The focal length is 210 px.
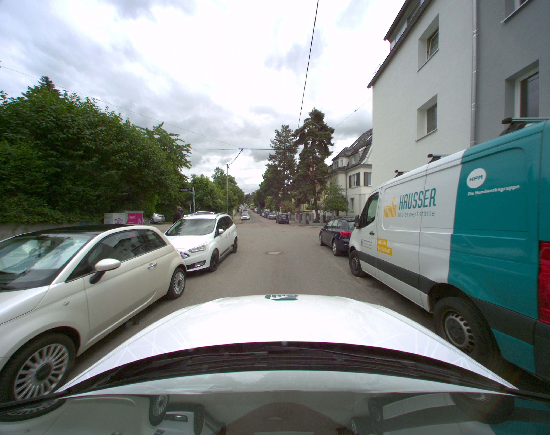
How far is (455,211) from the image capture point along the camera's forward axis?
224cm

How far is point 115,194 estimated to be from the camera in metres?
8.06

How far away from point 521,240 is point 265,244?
31.8 feet

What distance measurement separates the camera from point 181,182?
1013 inches

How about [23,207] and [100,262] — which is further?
[23,207]

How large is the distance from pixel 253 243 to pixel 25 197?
26.4 feet

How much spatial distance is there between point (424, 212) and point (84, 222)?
9924 millimetres

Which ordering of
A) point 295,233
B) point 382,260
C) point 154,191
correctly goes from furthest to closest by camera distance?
point 295,233
point 154,191
point 382,260

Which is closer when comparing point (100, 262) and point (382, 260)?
point (100, 262)

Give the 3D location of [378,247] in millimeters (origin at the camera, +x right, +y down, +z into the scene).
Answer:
(1944, 600, 4029)

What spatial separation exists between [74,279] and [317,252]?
7696 mm

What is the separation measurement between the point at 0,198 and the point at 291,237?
12.0 m

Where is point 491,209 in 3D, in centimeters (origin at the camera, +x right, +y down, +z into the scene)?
(192, -6, 186)

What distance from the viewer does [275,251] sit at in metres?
8.92

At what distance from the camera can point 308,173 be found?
35.2 meters

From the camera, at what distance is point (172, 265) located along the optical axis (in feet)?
12.6

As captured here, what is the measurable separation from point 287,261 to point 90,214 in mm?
7296

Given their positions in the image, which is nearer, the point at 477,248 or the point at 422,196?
the point at 477,248

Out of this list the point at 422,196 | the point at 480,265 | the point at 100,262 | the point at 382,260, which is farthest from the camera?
the point at 382,260

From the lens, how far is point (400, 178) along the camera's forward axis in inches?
135

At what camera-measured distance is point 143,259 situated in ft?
10.3

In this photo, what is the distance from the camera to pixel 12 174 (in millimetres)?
5186

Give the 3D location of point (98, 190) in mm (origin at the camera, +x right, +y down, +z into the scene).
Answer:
(-6406, -894, 7315)
